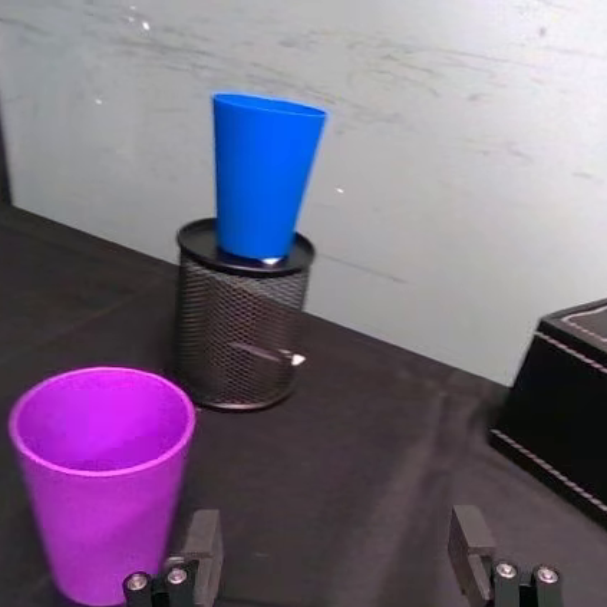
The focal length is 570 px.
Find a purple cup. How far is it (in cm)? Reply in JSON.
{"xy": [102, 436], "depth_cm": 23.7}
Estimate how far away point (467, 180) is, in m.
0.645
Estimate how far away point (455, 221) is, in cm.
67.0
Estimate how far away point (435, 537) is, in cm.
29.0
